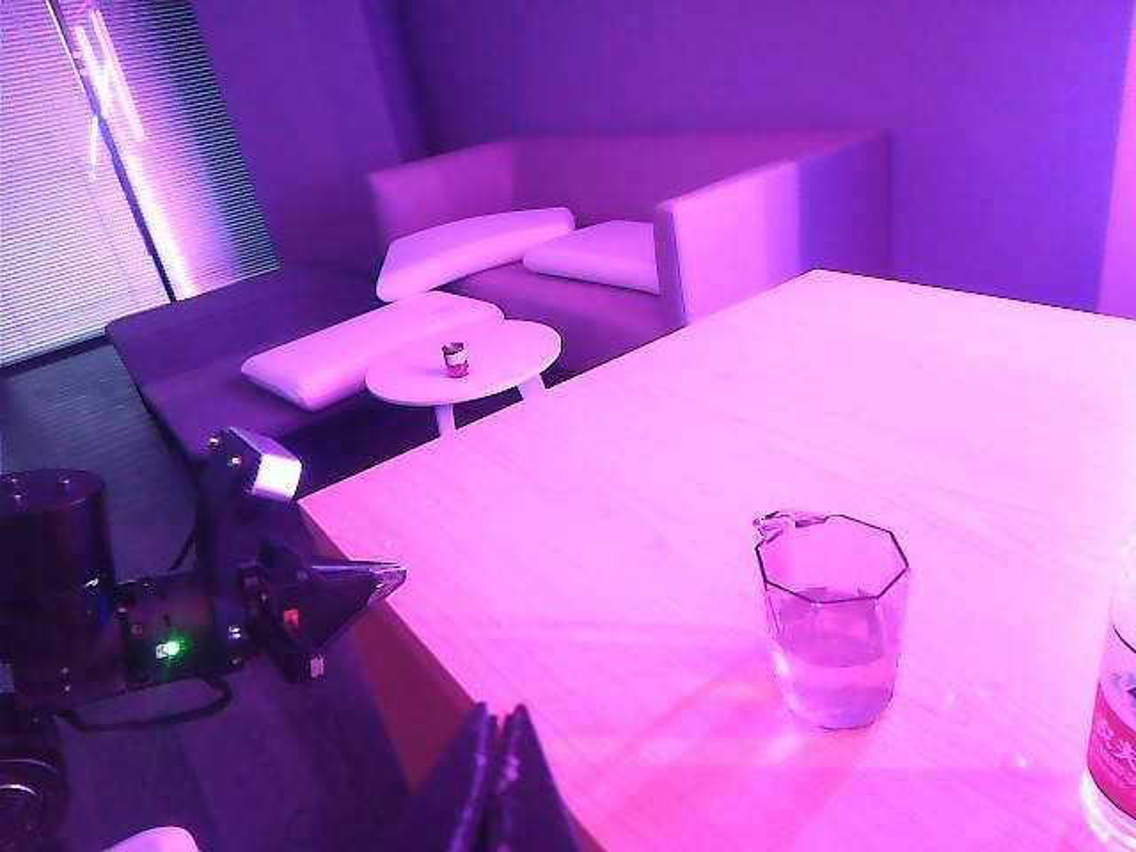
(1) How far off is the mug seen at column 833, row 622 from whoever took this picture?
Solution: The z-distance from the camera to the mug seen at column 833, row 622 is 42.0 cm.
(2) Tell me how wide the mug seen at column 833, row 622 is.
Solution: To grasp the mug seen at column 833, row 622, the gripper must open about 7.1 cm.
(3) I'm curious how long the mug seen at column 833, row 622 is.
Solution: The estimate for the length of the mug seen at column 833, row 622 is 12.1 cm.
